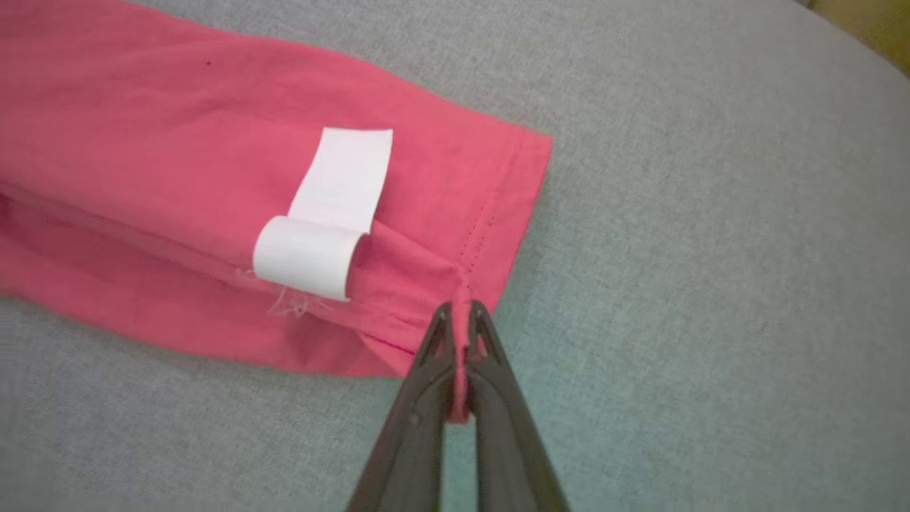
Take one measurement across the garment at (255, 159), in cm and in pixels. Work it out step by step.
Real size ≈ 13.0 cm
Edges: (209, 356), (284, 41)
Size in the image = sqrt((284 - 209)^2 + (356 - 41)^2) = 324 px
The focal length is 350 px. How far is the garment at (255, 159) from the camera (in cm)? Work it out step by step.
Depth = focal length * real size / size in the image = 350 * 13.0 / 324 = 14.0 cm
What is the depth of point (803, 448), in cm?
15.3
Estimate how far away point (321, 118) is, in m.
0.139
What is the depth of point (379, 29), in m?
0.163
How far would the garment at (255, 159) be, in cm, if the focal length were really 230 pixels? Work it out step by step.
Depth = focal length * real size / size in the image = 230 * 13.0 / 324 = 9.2 cm
